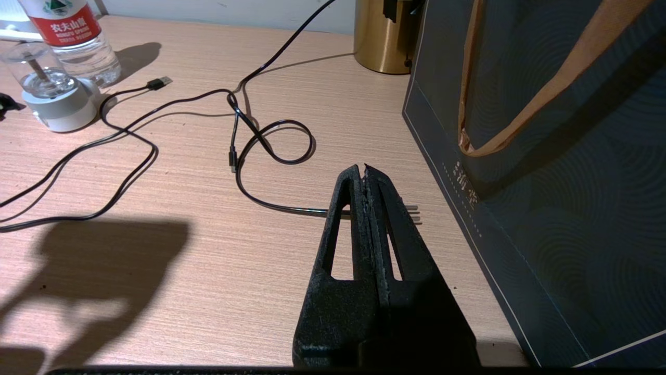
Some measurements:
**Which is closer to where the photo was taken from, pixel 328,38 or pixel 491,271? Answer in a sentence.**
It looks like pixel 491,271 is nearer.

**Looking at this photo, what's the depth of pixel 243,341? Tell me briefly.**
Somewhere near 0.25m.

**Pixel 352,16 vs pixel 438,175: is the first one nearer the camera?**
No.

